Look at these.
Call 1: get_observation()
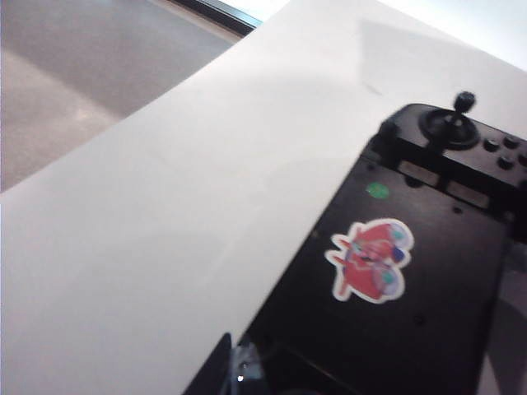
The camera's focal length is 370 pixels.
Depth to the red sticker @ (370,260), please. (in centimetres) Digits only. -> 16.3
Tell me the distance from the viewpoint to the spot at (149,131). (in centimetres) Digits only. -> 22.7
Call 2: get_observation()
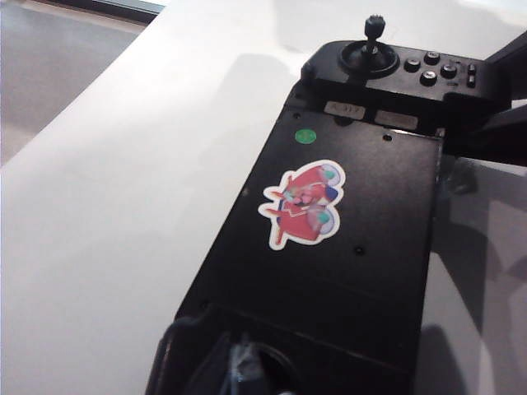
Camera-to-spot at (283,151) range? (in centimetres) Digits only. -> 17.6
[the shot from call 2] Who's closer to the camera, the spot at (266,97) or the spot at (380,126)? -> spot at (380,126)
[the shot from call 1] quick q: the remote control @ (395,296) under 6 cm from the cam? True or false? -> false
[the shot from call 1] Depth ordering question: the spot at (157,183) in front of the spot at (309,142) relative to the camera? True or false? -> true
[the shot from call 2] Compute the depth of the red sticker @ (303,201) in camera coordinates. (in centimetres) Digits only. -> 15.8
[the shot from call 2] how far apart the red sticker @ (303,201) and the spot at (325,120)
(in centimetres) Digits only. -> 5.3
